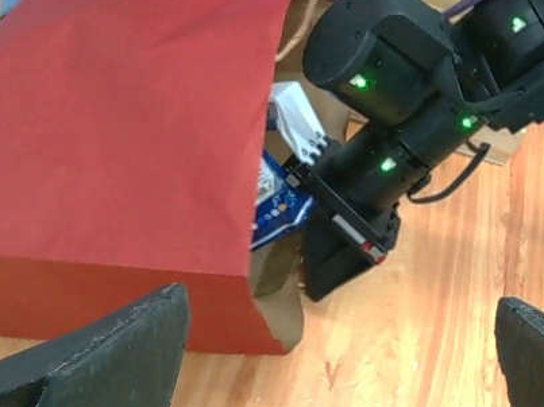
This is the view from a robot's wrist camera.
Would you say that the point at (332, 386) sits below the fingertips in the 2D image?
Yes.
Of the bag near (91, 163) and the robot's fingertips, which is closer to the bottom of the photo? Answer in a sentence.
The robot's fingertips are closer to the bottom edge than the bag near (91, 163).
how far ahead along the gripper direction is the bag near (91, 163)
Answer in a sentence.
The gripper's remaining advance to be level with the bag near (91, 163) is 14 centimeters.
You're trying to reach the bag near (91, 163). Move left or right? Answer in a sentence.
The bag near (91, 163) is positioned to the gripper's left.
